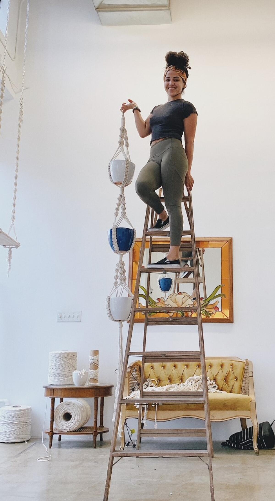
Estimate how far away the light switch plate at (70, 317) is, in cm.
482.8
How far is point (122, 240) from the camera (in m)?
2.92
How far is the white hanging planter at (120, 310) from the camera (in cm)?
283.2
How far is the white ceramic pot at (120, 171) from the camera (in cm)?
295.5
